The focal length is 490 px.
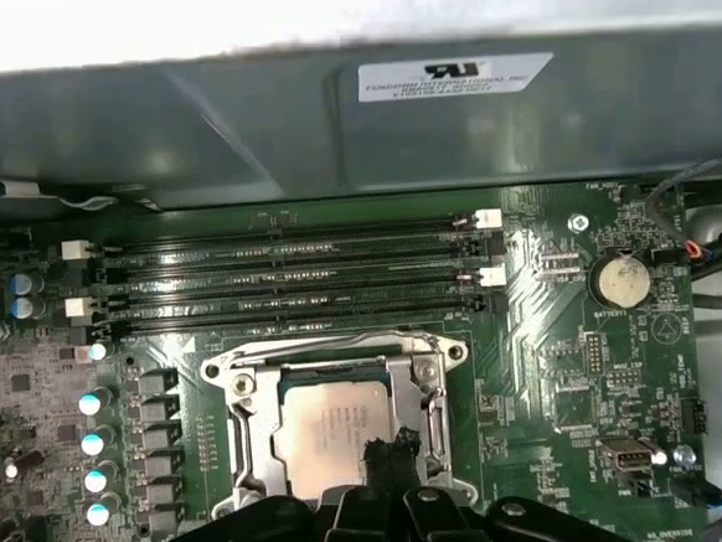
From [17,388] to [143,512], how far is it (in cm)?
6.8

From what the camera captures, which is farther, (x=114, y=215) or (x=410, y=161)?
(x=114, y=215)

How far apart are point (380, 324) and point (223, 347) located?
2.40 inches

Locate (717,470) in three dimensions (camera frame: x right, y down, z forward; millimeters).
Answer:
(151, 85, 207)

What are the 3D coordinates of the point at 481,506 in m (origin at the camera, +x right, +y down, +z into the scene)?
(0.047, 0.092, 0.192)

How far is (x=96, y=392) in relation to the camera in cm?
18.2

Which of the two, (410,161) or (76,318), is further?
(76,318)

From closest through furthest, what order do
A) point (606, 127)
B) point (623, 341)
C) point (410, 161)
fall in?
point (606, 127) < point (410, 161) < point (623, 341)

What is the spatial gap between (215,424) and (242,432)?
12 millimetres

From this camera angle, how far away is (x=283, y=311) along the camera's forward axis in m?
0.187

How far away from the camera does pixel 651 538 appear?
19.3 cm

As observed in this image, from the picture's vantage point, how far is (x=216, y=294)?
188mm

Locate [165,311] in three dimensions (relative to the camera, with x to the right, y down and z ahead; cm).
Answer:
(-7.5, 1.6, 18.8)

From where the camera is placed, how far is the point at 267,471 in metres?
0.183

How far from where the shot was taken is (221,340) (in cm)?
18.9

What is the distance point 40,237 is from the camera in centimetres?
18.8

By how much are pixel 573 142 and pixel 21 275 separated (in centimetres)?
19.2

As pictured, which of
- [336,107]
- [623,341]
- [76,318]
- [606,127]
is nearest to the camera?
[336,107]

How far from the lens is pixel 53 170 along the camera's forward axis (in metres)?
0.131

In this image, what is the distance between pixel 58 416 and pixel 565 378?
0.648 feet

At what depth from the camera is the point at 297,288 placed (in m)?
0.188

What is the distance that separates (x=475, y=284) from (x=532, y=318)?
0.030 m
